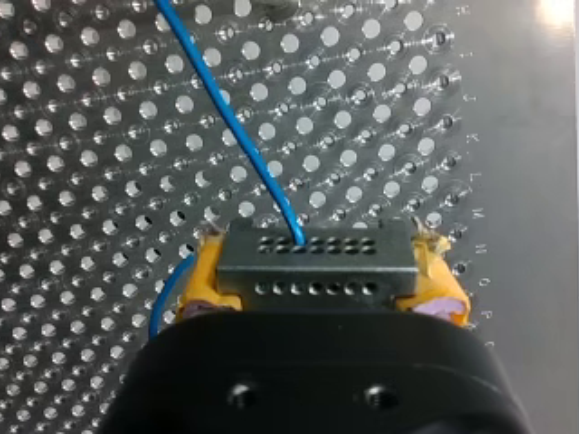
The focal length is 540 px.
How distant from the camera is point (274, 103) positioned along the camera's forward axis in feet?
1.016

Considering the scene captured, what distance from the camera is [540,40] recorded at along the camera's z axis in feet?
0.914

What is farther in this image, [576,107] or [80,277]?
[80,277]

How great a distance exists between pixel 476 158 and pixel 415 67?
2.39 inches

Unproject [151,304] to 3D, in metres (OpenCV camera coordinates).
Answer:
(-0.090, 0.057, 0.359)

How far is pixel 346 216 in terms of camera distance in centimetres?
32.3

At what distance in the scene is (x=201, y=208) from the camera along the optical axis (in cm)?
33.5

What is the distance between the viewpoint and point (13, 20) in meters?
0.318

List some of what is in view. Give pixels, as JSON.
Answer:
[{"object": "blue cable", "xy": [232, 116]}, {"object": "grey connector", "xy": [319, 263]}]

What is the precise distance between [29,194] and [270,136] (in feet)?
0.516

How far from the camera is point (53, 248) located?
35.9cm

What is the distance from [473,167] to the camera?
303mm

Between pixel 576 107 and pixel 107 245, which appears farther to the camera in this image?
pixel 107 245

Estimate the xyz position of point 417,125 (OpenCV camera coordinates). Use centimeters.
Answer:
(7.1, -5.1, 30.1)

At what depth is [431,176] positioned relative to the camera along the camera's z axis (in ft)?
1.010

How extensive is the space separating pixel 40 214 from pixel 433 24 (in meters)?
0.260

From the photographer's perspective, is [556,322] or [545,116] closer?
[545,116]

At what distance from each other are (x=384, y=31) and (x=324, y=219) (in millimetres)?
110
